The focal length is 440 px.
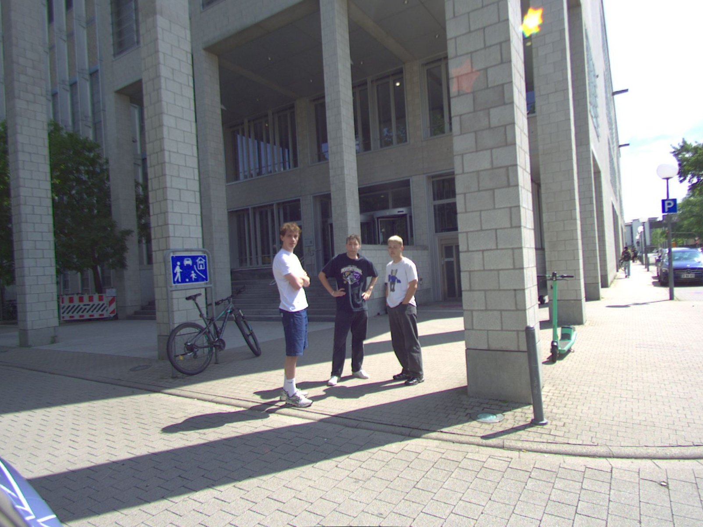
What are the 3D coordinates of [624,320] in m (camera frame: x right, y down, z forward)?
(5.60, 1.14, 8.92)

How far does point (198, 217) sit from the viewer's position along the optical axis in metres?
7.69

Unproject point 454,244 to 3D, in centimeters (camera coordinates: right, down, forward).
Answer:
(386, -68, 1642)

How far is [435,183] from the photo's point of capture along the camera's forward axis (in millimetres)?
16751

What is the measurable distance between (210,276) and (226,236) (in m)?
8.74

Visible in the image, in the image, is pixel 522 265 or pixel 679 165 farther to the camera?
pixel 679 165

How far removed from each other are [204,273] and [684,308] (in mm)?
10977

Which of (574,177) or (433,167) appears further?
(433,167)

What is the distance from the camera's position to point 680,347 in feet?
20.3

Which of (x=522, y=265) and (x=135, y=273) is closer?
(x=522, y=265)

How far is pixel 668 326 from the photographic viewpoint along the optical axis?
7.97 metres

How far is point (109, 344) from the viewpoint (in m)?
9.90

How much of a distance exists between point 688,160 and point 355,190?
176 feet

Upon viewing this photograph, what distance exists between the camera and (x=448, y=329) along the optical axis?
876 cm

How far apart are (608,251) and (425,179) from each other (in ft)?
27.7

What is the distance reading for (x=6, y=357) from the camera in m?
9.14

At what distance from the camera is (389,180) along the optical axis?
17148 mm

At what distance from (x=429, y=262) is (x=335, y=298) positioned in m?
11.2

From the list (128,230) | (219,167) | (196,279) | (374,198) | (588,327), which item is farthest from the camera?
(374,198)

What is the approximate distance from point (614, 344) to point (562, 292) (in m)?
1.57

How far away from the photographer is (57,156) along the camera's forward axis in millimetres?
16943

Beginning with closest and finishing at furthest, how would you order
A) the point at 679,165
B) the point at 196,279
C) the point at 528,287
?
1. the point at 528,287
2. the point at 196,279
3. the point at 679,165

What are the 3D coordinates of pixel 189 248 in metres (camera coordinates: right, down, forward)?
(-2.75, -0.25, 7.49)
